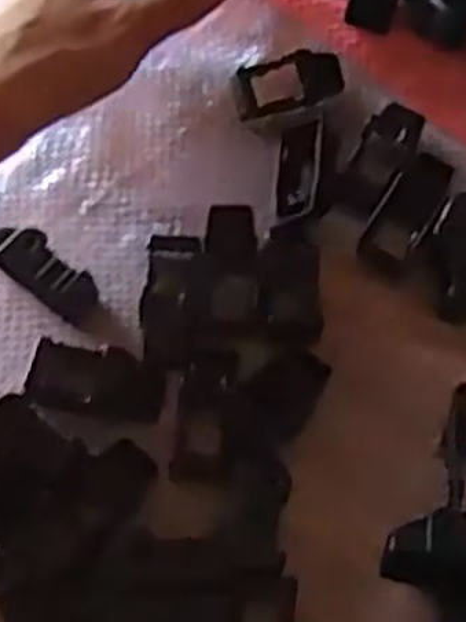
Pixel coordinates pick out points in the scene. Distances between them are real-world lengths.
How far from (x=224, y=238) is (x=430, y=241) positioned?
8.2cm

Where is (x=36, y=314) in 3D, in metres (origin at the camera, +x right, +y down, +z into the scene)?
(-0.077, 0.001, 0.384)

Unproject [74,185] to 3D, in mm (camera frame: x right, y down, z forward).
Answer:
(-67, -54, 405)

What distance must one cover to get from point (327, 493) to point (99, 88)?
0.547 feet

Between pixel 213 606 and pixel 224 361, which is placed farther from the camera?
pixel 224 361

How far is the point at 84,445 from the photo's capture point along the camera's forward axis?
34.6cm

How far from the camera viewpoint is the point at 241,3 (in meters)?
0.428

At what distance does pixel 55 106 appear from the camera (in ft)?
1.056

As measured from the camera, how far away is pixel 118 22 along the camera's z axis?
31.8cm

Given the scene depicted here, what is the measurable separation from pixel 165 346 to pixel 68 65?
11.4 centimetres

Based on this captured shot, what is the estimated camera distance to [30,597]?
1.077 feet

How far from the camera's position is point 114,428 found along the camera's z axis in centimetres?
35.6

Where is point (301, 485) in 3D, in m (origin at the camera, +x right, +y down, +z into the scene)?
(0.025, 0.063, 0.358)

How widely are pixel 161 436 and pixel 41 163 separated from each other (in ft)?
0.433

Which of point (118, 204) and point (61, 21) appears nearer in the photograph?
point (61, 21)

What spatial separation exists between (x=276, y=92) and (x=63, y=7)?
0.390 ft

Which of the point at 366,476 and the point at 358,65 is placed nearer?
the point at 366,476

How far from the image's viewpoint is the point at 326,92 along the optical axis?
42.0 cm

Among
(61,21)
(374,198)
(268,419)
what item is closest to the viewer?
(61,21)

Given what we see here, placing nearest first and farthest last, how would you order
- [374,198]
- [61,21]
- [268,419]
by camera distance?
[61,21], [268,419], [374,198]

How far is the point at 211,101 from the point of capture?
41.9cm

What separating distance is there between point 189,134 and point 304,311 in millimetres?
97

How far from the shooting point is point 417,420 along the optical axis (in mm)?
369
